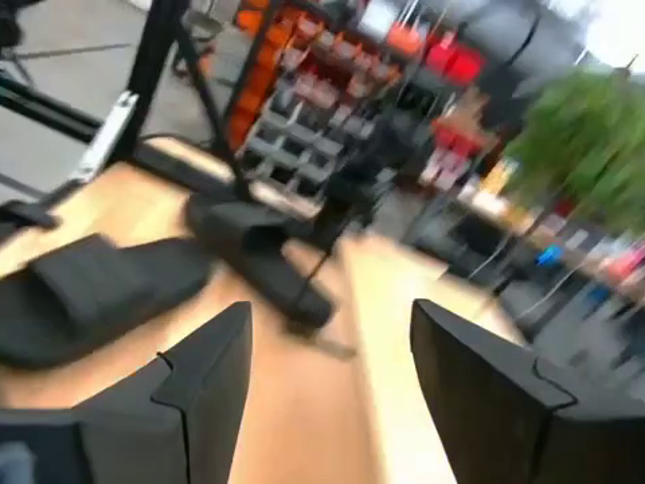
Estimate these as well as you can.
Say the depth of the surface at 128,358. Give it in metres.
0.371 metres
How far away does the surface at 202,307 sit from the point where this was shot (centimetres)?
47.2 centimetres
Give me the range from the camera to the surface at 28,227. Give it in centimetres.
43.6 centimetres
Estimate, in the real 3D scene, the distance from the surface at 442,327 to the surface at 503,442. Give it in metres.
0.024 metres
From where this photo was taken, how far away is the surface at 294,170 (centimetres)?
225.2 centimetres
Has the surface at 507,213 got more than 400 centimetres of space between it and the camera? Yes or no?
no
